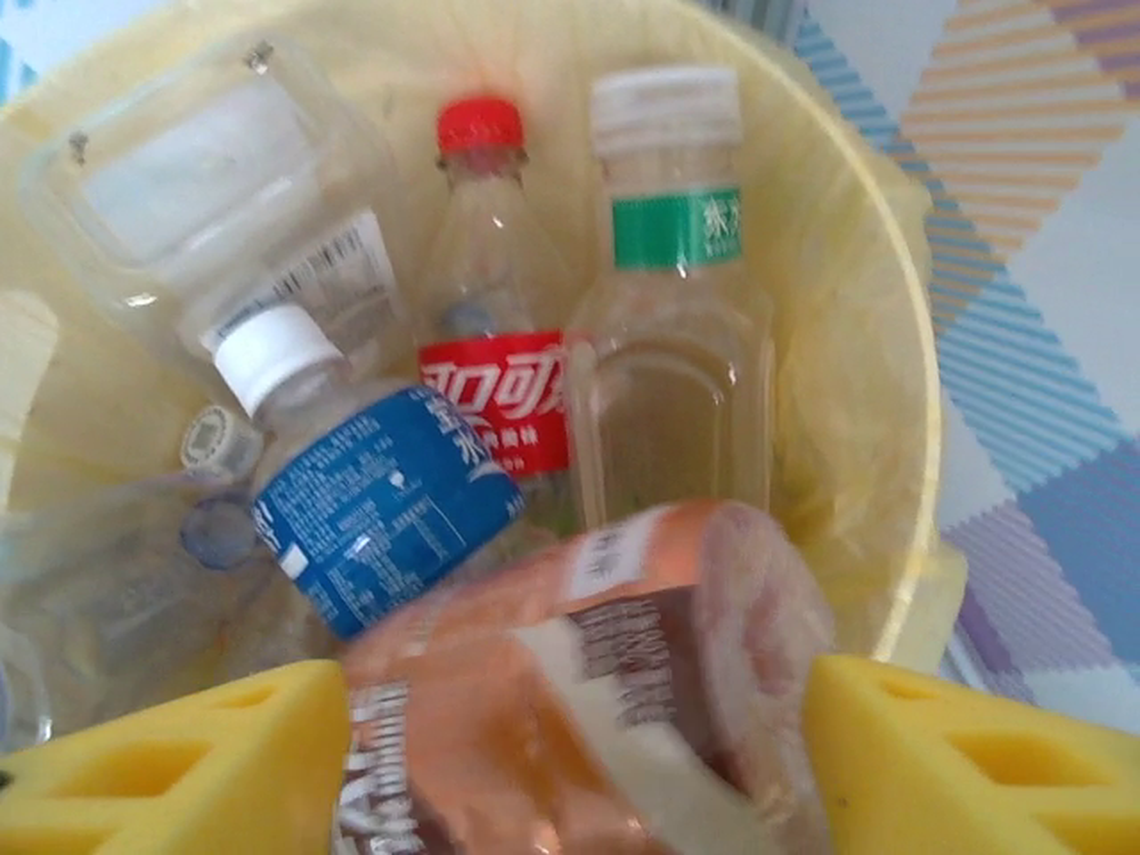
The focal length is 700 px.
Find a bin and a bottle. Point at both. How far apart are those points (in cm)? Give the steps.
Bin: pixel (838, 250), depth: about 17.3 cm
Bottle: pixel (667, 364), depth: about 19.1 cm
Offset in the image plane: about 4.8 cm
Depth offset = 19.1 - 17.3 = 1.8 cm
Distance = sqrt(offset in the image plane^2 + depth offset^2) = sqrt(4.8^2 + 1.8^2) = 5.1 cm
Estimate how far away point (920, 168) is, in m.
0.332
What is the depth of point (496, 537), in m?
0.183
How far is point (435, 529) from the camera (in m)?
0.171
